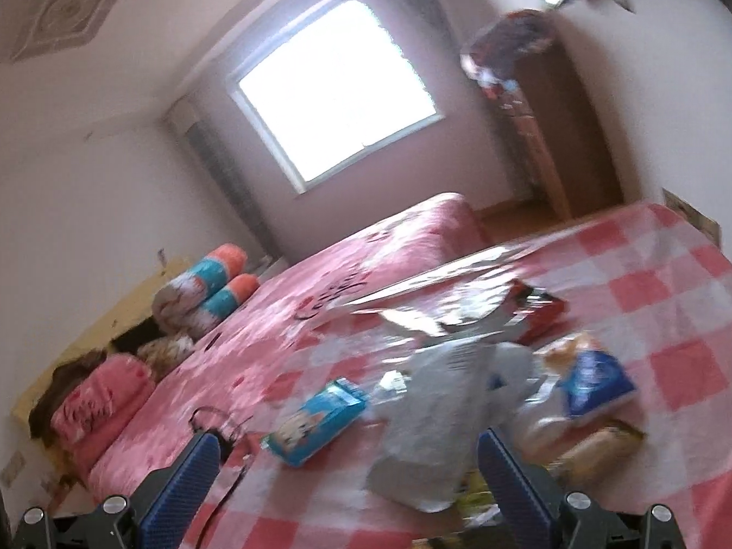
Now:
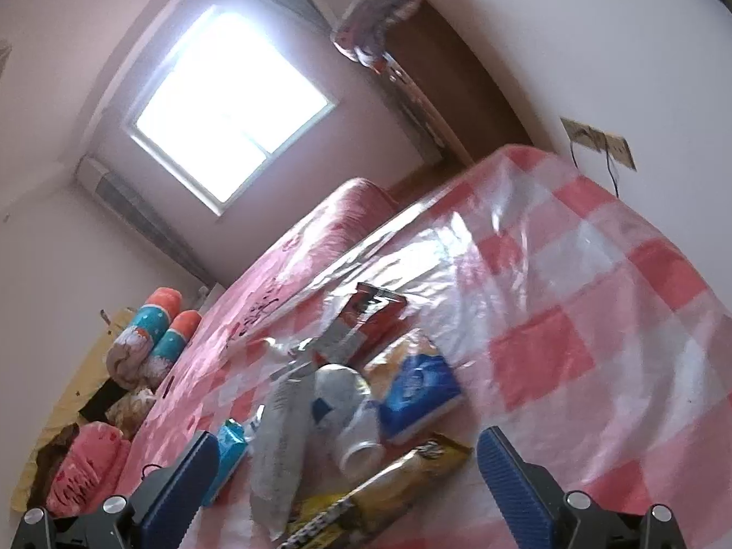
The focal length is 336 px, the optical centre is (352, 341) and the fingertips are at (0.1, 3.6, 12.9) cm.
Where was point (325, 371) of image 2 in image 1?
[504, 346]
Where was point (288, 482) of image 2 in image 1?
[465, 447]
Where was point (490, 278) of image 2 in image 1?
[643, 305]
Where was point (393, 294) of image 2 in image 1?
[551, 296]
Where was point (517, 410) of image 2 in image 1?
[677, 411]
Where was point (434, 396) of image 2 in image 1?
[615, 387]
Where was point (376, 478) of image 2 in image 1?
[582, 447]
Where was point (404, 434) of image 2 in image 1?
[587, 416]
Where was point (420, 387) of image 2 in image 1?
[604, 377]
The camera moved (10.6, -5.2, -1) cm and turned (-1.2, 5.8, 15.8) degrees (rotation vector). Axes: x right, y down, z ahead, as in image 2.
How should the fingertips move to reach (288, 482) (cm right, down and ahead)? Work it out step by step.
In image 1: (465, 447)
Lens distortion: too large to triangulate
Estimated depth ≈ 20.6 cm
Right of the camera ≈ -4.2 cm
Down from the camera ≈ 9.4 cm
Offset = (right, down, depth) - fingertips = (-4.2, 9.4, 20.6) - (0.1, 3.6, 12.9) = (-4.3, 5.8, 7.7) cm
Would closing now pinch that exact spot? no
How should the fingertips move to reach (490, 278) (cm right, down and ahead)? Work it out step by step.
In image 1: (643, 305)
Lens distortion: too large to triangulate
Estimated depth ≈ 23.7 cm
Right of the camera ≈ 10.5 cm
Down from the camera ≈ -4.8 cm
Offset = (right, down, depth) - fingertips = (10.5, -4.8, 23.7) - (0.1, 3.6, 12.9) = (10.4, -8.4, 10.8) cm
Would closing now pinch that exact spot? no
